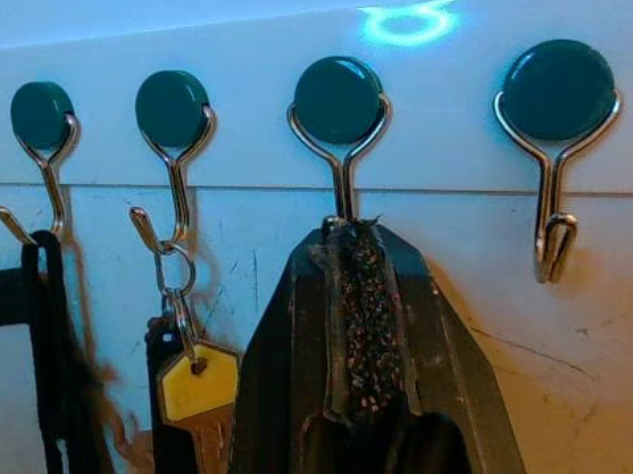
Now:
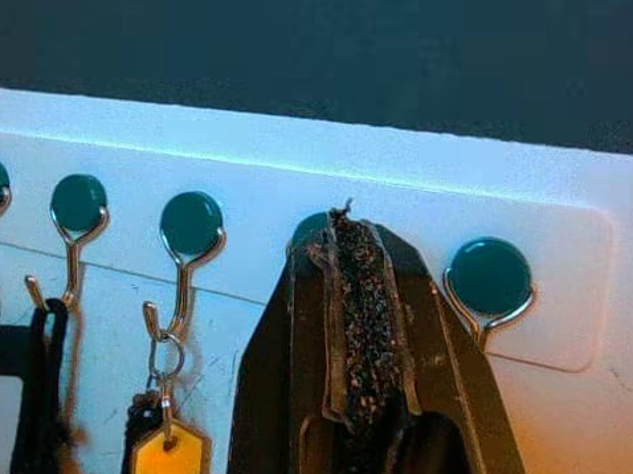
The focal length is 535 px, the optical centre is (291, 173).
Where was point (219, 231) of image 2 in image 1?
[206, 112]
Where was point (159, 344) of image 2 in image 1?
[164, 258]
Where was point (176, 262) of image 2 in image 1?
[165, 161]
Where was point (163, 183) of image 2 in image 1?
[130, 70]
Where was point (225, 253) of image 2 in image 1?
[218, 136]
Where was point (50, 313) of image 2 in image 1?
[40, 247]
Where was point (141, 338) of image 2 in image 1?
[144, 255]
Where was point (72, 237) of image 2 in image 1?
[44, 158]
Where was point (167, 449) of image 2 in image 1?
[197, 372]
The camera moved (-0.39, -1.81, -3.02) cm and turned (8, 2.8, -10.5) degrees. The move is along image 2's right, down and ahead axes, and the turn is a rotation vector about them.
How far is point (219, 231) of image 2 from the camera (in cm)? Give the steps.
In image 1: (206, 112)
Lens distortion: small
Corrected for the turn = (206, 112) rotated by (-8, -2.8, 10.5) degrees = (186, 170)
Parallax in y = 170 - 231 = -61 px
Pixels from centre = 170 - 173 = -3 px
Depth = (focal length · move down - pixels from centre · move ahead) / parallax = (535 · (-1.81) - (-3) · (-3.02)) / (-61) = (-968.35 - 9.06) / (-61) = -977.41 / (-61) = 16.0 cm
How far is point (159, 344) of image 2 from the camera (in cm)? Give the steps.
In image 1: (164, 258)
Lens distortion: small
Corrected for the turn = (164, 258) rotated by (-8, -2.8, 10.5) degrees = (111, 310)
Parallax in x = 111 - 159 = -48 px
Pixels from centre = 111 - 291 = -180 px
Depth = (focal length · move right - pixels from centre · move ahead) / parallax = (535 · (-0.39) - (-180) · (-3.02)) / (-48) = (-208.65 - 543.6) / (-48) = -752.25 / (-48) = 15.7 cm
